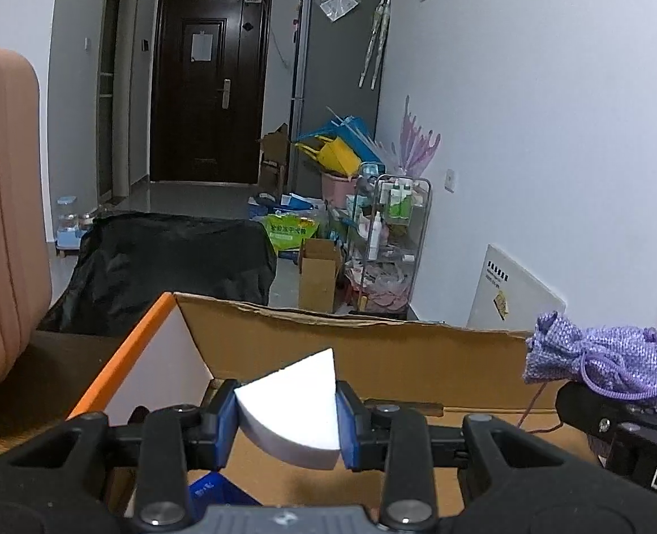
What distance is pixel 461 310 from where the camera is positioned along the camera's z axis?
1.470 m

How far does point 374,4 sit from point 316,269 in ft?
5.931

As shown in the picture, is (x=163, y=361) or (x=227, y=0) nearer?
(x=163, y=361)

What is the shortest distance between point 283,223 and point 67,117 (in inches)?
60.64

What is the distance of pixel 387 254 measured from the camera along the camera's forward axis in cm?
189.0

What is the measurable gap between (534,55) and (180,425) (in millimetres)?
1310

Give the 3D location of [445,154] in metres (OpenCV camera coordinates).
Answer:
(0.486, -0.464, 1.668)

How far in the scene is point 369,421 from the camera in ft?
0.347

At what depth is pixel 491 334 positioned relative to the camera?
0.260m

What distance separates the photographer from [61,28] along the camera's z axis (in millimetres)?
1812

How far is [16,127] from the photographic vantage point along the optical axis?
0.663 ft

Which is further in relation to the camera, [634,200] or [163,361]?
[634,200]

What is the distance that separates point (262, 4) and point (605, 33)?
3896mm

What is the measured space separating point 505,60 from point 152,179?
3.997 metres

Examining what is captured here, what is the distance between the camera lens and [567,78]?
892mm

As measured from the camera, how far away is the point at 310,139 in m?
2.472

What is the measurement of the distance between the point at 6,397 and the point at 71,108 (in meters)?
2.659

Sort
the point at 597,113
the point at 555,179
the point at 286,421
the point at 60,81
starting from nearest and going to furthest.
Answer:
the point at 286,421 → the point at 597,113 → the point at 555,179 → the point at 60,81

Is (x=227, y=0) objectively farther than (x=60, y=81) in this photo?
Yes

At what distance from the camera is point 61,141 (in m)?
2.132

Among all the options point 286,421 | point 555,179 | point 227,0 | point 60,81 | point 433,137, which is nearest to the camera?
point 286,421

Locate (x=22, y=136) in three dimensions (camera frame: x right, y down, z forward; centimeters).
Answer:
(-19.5, -8.9, 21.3)

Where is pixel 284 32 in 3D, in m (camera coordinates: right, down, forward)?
(-0.399, -2.408, 3.854)
